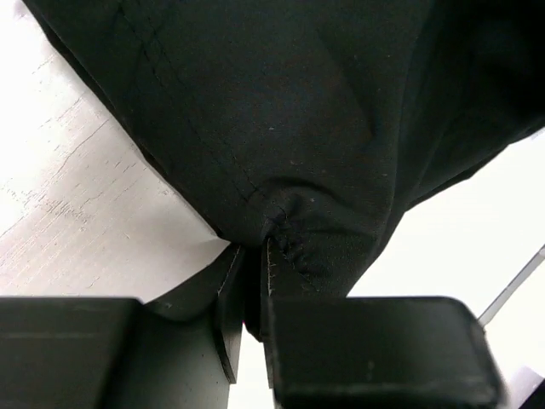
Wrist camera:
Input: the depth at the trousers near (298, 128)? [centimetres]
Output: 13.4
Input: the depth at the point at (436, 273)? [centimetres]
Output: 25.3
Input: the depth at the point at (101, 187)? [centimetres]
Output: 10.5
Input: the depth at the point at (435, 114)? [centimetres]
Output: 16.7
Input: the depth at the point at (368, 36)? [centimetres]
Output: 13.1
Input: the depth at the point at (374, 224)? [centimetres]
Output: 16.3
